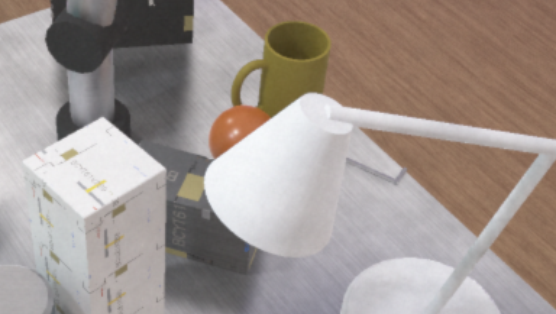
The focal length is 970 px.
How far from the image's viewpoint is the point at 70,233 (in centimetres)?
69.5

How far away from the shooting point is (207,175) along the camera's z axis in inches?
27.30

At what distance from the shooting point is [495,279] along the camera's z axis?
921 mm

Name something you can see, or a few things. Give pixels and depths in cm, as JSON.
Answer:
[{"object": "mug", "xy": [287, 73], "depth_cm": 96.7}]

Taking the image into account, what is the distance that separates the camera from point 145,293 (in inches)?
30.89

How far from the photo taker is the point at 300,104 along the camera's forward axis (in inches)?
25.56

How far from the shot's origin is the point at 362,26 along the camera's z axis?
2746mm

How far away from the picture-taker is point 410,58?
266.1 cm

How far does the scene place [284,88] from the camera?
3.222ft
